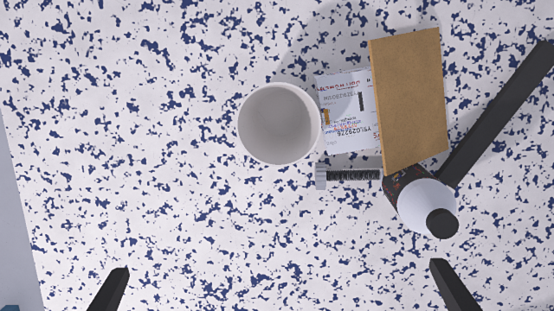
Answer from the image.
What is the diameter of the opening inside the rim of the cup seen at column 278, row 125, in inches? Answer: 3.7
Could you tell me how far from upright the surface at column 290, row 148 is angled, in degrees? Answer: 11
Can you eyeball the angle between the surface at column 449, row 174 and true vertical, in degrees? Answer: 90
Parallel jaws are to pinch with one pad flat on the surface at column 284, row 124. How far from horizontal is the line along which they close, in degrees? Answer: 90
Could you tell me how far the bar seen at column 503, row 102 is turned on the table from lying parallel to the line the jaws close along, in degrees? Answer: 56
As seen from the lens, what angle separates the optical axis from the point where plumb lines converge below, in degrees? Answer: 15
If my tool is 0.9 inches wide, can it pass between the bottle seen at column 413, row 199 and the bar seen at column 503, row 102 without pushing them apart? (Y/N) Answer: N
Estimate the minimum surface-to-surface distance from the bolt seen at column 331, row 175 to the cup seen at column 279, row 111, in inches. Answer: 1.7
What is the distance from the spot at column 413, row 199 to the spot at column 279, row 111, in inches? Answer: 8.2
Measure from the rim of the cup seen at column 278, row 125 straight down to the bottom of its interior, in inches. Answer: 3.7
